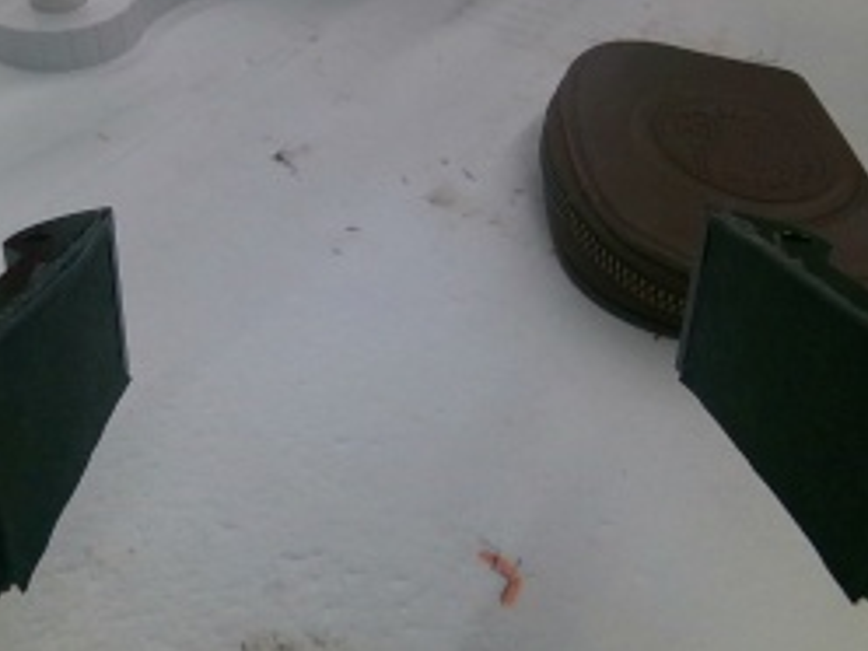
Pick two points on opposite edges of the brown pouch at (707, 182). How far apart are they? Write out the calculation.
True size ~ 8.4 cm
Endpoints: (547, 196), (861, 170)
Size in the image = sqrt((861 - 547)**2 + (196 - 170)**2) = 315 px
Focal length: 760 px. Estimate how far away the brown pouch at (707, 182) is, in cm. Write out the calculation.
Depth = focal length * true size / size in the image = 760 * 8.4 / 315 = 20.3 cm
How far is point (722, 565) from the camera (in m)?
0.153
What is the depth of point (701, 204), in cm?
19.2
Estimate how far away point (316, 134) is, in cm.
25.0
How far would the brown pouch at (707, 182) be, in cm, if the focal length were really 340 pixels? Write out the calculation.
Depth = focal length * true size / size in the image = 340 * 8.4 / 315 = 9.1 cm
